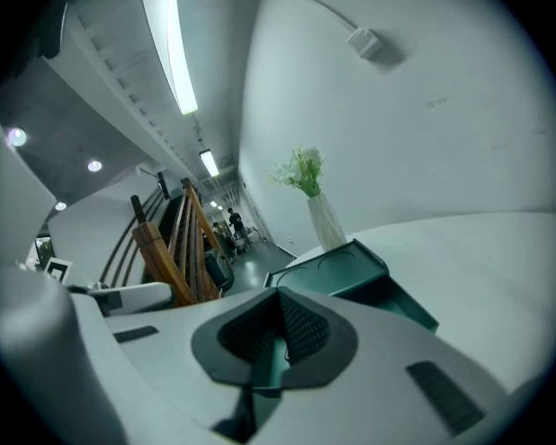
Input: Find the distance between the spot at <364, 295> and the camera. Roughly is fine. Write numbers in words.
Output: nineteen centimetres
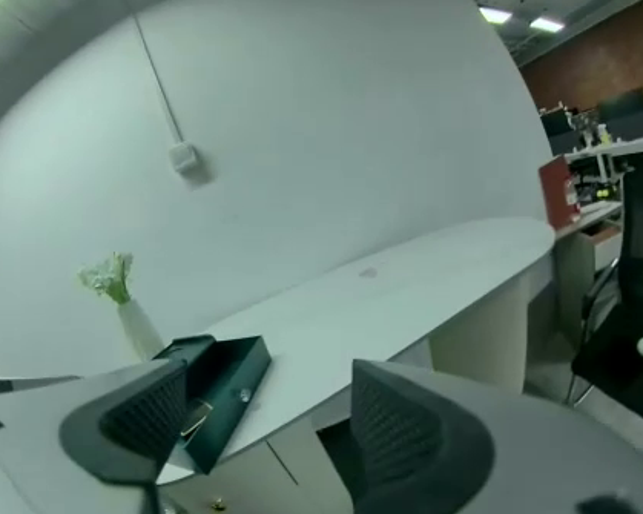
Input: Find the distance between the spot at <218, 327> and the camera. Roughly is fine. Write numbers in words.
Output: sixty-nine centimetres
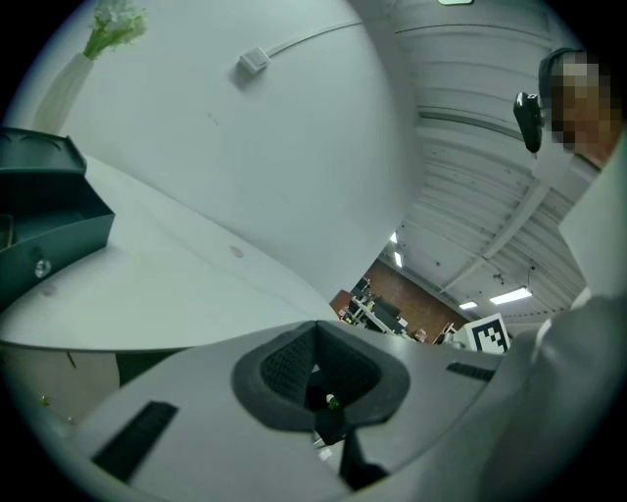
Input: Find the distance between the spot at <237, 323> and the camera. Roughly is fine. Write numbers in words.
Output: twenty-two centimetres
